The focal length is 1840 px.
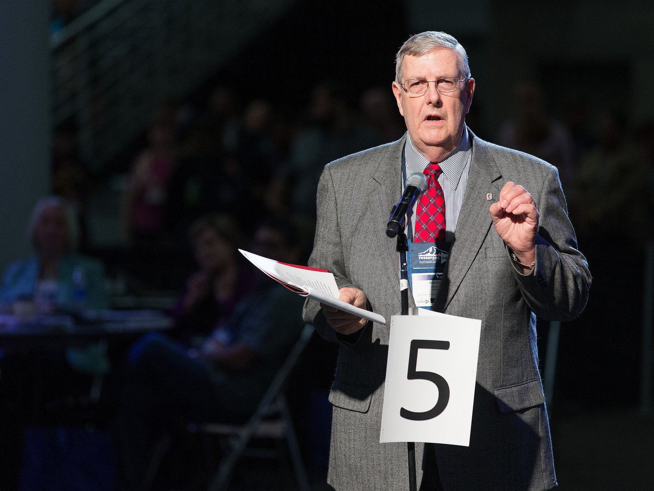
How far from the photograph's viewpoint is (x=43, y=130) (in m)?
12.8

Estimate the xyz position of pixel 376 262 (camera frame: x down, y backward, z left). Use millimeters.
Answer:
(42, -4387, -119)

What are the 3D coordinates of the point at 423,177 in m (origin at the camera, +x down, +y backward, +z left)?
(-0.15, -4.14, -0.22)

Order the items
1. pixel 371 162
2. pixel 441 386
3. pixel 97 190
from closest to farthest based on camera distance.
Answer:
pixel 441 386, pixel 371 162, pixel 97 190

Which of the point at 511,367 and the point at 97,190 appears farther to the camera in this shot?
the point at 97,190

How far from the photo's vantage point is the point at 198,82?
21065 mm

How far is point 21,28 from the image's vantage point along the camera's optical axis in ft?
40.3

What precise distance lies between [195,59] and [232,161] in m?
5.74

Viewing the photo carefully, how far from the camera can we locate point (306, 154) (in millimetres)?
14930

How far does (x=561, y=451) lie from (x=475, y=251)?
8.12m

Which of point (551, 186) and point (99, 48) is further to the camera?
point (99, 48)

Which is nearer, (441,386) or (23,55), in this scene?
(441,386)

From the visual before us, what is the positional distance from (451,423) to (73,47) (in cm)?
1581

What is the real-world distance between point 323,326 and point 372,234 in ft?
0.84

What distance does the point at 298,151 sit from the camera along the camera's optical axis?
15.2m

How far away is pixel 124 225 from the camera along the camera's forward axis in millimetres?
16471

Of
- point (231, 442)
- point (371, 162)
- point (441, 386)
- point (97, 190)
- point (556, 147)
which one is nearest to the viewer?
point (441, 386)

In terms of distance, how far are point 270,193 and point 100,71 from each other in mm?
5297

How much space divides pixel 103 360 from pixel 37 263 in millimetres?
850

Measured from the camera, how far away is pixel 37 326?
31.0ft

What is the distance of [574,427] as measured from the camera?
13.3m

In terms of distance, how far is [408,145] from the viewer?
4613 mm

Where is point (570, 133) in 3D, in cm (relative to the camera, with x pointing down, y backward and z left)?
(-108, -1782, -236)
